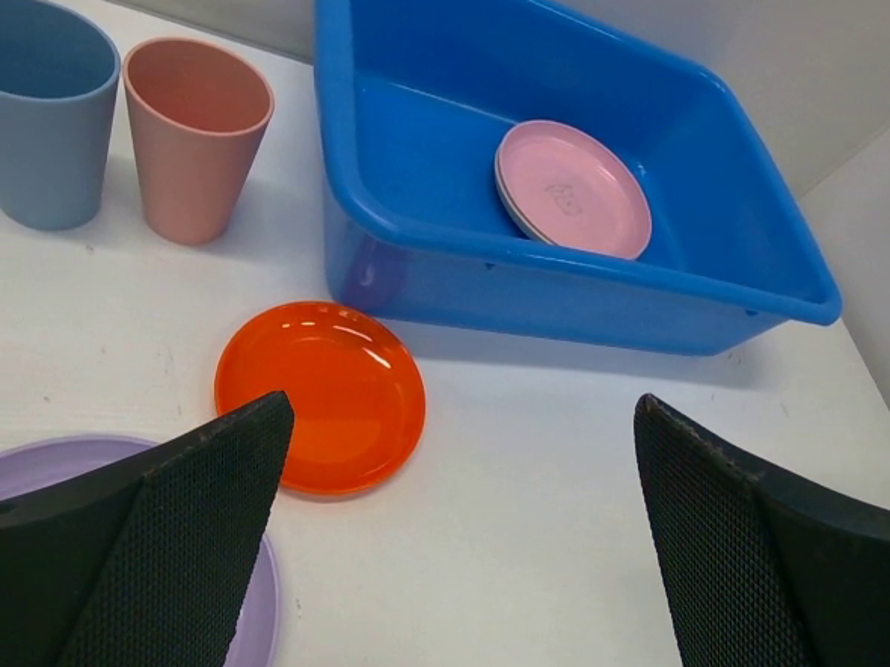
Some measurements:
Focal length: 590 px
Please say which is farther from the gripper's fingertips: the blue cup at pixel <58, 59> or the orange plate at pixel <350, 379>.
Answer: The blue cup.
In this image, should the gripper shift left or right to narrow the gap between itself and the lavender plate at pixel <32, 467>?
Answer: Left.
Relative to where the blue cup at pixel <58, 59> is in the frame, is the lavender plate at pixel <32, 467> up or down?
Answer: Down.
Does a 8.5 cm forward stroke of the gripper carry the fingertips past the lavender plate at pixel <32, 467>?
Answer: Yep.
